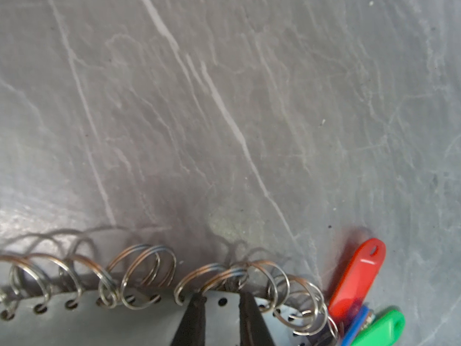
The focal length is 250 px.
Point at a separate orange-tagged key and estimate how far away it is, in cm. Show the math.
Location: (367, 261)
Edge pixels: (336, 321), (377, 239)
Apparent size = sqrt((377 - 336)^2 + (321 - 239)^2) = 92 px
Physical size ≈ 4.5 cm
Depth = focal length * physical size / apparent size = 250 * 4.5 / 92 = 12.2 cm
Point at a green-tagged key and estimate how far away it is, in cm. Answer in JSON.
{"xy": [379, 337], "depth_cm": 14.0}
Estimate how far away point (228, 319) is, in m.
0.111
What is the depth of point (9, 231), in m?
0.084
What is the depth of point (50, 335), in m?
0.089
